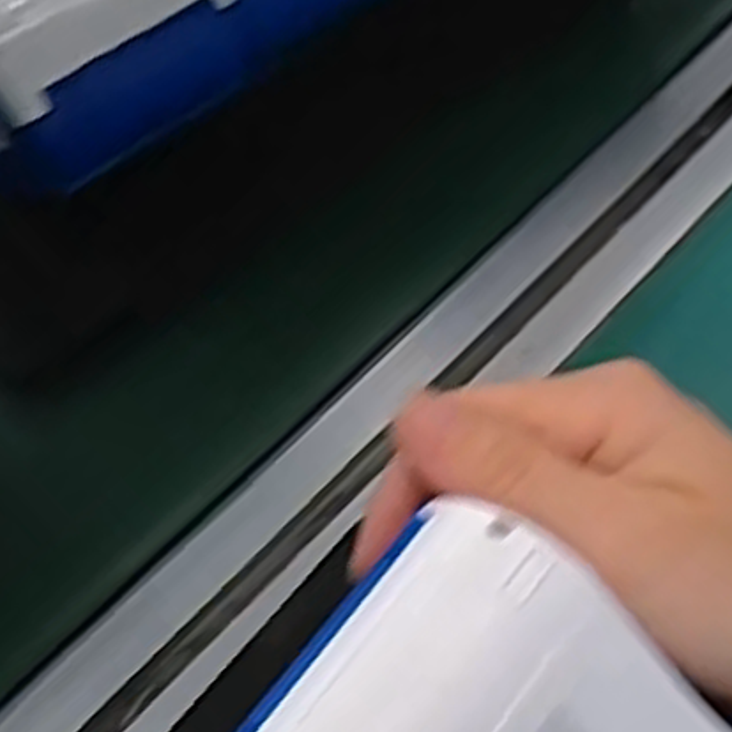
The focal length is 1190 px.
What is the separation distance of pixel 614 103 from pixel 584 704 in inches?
14.87

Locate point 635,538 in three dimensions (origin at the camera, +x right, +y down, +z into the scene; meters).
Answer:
(0.050, 0.032, 0.221)

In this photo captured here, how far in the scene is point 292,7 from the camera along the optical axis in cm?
37.0

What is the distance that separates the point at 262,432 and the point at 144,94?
0.247m

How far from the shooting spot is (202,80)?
0.354m

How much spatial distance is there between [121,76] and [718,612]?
0.218m

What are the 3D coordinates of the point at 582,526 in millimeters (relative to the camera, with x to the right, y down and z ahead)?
(40, 30, 223)

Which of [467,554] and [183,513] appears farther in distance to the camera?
[183,513]

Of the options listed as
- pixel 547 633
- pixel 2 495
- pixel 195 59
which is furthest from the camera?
pixel 2 495

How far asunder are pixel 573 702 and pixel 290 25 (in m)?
0.240

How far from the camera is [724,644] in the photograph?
222 mm

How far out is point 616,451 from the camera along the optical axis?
0.233 meters

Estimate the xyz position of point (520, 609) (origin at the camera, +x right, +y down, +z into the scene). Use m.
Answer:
(0.027, 0.043, 0.208)

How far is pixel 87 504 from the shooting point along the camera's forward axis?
52.9 centimetres

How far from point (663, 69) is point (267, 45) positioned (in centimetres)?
22.5

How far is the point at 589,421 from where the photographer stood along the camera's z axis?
0.237 meters

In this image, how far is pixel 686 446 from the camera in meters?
0.233

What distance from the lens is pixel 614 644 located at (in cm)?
21.4

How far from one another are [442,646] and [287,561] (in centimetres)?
10.9

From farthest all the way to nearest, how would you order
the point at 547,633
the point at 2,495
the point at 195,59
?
the point at 2,495, the point at 195,59, the point at 547,633

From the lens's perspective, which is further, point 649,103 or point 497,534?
point 649,103

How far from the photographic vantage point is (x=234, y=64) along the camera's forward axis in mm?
361
